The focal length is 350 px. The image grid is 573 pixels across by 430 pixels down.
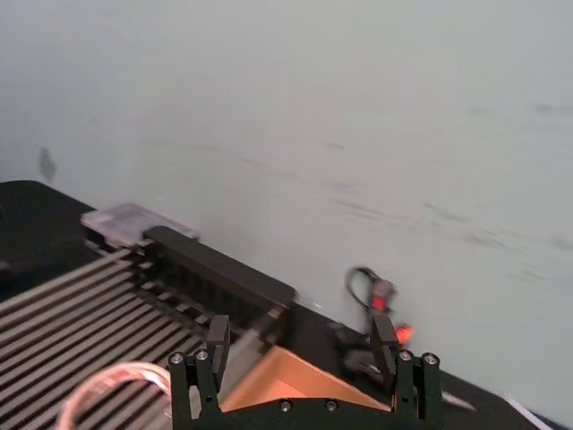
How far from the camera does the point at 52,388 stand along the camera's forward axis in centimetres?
31.9

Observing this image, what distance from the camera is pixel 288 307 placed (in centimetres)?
33.6

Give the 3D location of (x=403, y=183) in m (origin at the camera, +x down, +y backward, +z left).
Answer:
(-0.036, -0.343, -0.112)

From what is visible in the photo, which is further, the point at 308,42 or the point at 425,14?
the point at 308,42

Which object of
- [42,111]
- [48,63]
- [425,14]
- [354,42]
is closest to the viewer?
[425,14]

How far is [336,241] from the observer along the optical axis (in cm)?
40.7

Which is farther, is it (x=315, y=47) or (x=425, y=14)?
(x=315, y=47)

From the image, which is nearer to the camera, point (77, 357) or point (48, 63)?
point (77, 357)

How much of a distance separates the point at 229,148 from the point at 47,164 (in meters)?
0.52

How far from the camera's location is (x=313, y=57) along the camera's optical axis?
352 millimetres

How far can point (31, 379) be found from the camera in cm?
32.0

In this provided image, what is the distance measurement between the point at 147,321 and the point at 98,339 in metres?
0.05

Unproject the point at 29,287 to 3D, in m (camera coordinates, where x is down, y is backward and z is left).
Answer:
(0.087, -0.454, 0.336)

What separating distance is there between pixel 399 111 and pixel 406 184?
69 mm

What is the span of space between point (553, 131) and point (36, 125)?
84.8 centimetres

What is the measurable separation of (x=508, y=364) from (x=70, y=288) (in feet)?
1.48

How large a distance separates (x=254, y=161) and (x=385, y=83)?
0.590 feet

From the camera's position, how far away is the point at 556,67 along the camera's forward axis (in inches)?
10.04

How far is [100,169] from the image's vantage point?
2.070 ft

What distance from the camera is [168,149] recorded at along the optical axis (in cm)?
51.4

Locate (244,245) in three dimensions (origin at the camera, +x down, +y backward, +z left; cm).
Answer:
(3.4, -49.3, 6.1)

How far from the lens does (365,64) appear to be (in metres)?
0.33

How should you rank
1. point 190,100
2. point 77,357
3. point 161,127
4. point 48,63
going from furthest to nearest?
point 48,63 → point 161,127 → point 190,100 → point 77,357
